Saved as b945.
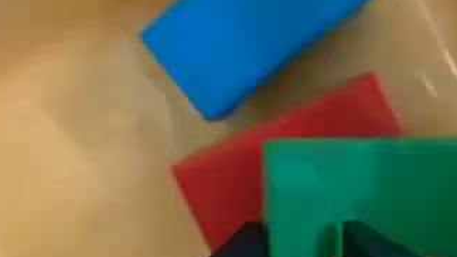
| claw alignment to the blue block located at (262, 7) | Left: 0.4 in; up: 2.0 in |
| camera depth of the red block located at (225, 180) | 4.9 in |
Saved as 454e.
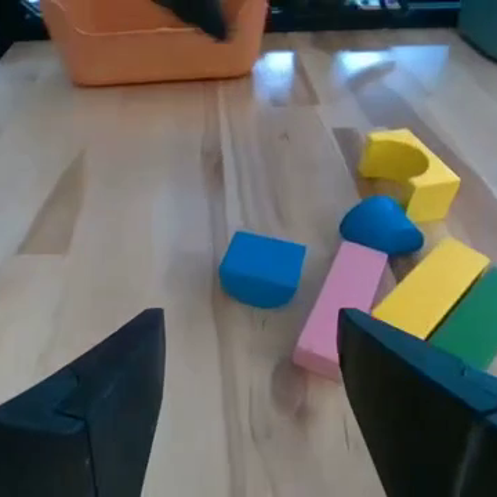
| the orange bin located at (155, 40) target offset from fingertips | Left: 2.4 in; up: 3.5 in; forward: 12.8 in |
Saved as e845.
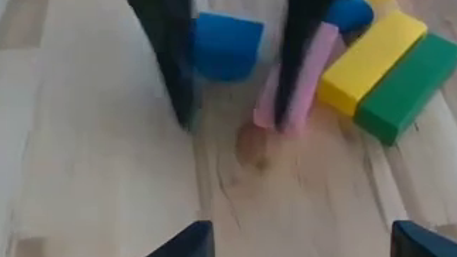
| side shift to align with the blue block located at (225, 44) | Left: 1.2 in |
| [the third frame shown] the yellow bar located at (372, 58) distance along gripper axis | 6.2 in |
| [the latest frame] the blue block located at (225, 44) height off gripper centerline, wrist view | Up: 1.1 in |
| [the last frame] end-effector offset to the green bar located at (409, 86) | Right: 2.6 in; up: 0.3 in; forward: 5.6 in |
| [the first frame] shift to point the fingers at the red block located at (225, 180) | Left: 0.8 in; up: 0.3 in |
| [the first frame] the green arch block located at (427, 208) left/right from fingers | Right: 1.1 in |
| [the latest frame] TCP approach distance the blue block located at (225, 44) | 6.1 in |
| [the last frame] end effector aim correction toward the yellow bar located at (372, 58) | Right: 1.9 in; up: 0.8 in |
